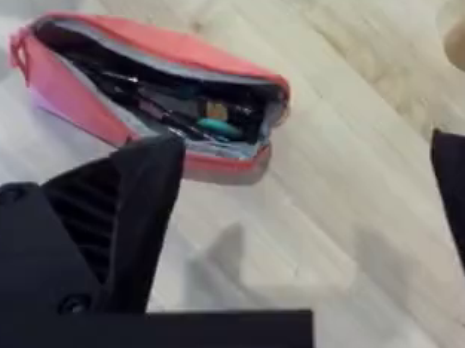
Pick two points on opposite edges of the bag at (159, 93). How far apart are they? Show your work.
Actual size ≈ 22.0 cm
Edge pixels: (16, 33), (269, 140)
Apparent size = √((269 − 16)² + (140 − 33)²) = 275 px
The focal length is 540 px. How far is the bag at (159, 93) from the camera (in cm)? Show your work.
Distance = focal length × actual size ÷ apparent size = 540 × 22.0 ÷ 275 = 43.2 cm
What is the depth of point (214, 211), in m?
0.495
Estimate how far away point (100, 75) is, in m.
0.452
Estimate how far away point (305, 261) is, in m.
0.498
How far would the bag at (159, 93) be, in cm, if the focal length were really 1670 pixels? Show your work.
Distance = focal length × actual size ÷ apparent size = 1670 × 22.0 ÷ 275 = 133.6 cm
